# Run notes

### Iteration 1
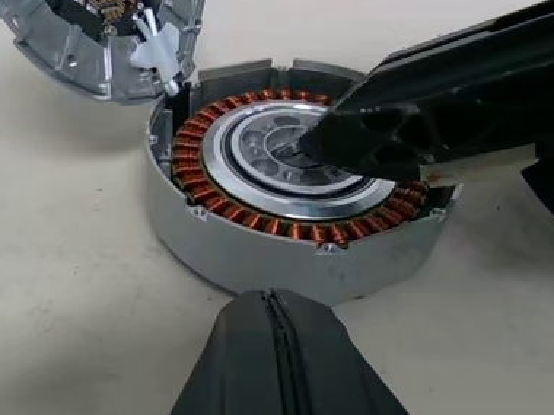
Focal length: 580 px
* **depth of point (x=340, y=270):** 145 mm

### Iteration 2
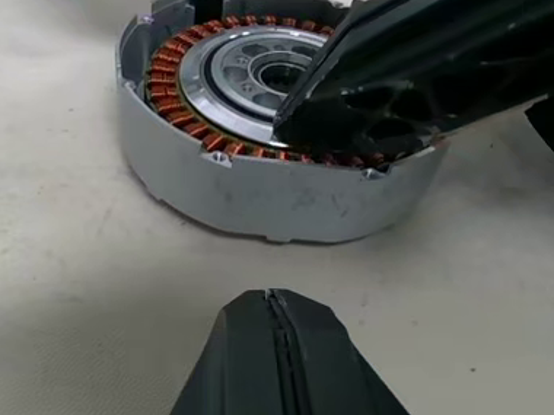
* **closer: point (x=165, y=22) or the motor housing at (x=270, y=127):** The motor housing at (x=270, y=127)
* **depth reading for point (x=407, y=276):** 145 mm
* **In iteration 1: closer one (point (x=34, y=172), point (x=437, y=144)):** Point (x=437, y=144)
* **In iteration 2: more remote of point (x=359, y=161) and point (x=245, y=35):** Point (x=245, y=35)
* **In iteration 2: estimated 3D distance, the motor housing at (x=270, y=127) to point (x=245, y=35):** 48 mm
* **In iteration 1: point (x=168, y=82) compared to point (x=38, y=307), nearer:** Point (x=38, y=307)
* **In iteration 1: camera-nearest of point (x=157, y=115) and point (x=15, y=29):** Point (x=15, y=29)
